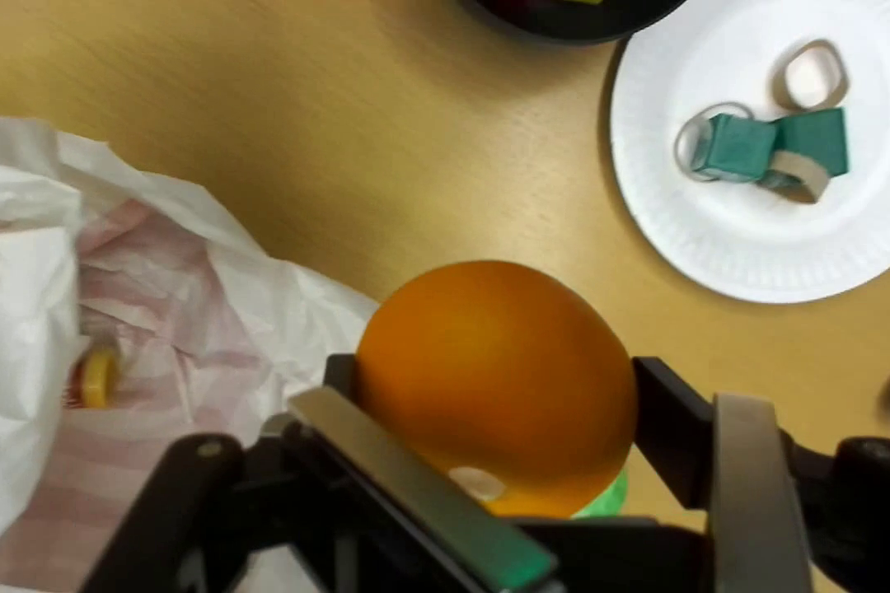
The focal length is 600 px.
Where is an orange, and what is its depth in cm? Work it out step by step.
Position in the image: (498, 384)
Opposite edges: (394, 292), (619, 471)
Apparent span = √((619 − 394)² + (471 − 292)²) = 288 px
Actual span ≈ 6.8 cm
Depth = focal length × actual span / apparent span = 600 × 6.8 / 288 = 14.2 cm
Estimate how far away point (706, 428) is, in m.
0.125
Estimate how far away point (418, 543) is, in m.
0.083
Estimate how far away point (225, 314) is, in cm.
38.3
